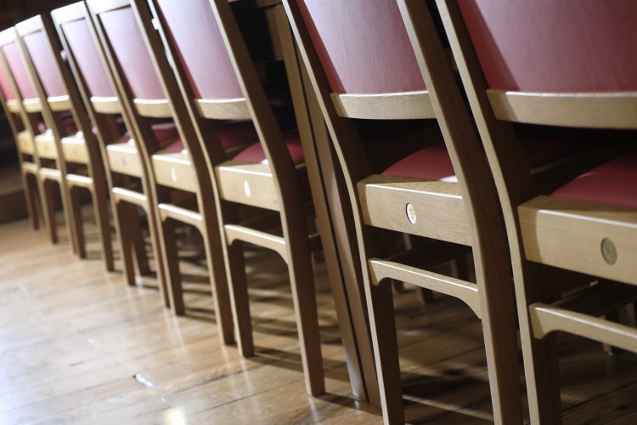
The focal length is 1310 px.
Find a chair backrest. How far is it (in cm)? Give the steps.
Position in the image: (87, 57)
Edges: (53, 11), (104, 97)
Size in the image = sqrt((104 - 53)^2 + (97 - 11)^2) = 100 px
True size: about 32.0 cm
Depth = focal length * true size / size in the image = 1310 * 32.0 / 100 = 419.2 cm
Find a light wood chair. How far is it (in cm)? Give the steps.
Position in the image: (66, 132)
Edges: (33, 17), (109, 269)
Size in the image = sqrt((109 - 33)^2 + (269 - 17)^2) = 263 px
True size: about 93.3 cm
Depth = focal length * true size / size in the image = 1310 * 93.3 / 263 = 464.7 cm
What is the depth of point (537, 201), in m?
2.488
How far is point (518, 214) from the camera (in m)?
2.501
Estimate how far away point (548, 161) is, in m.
2.626
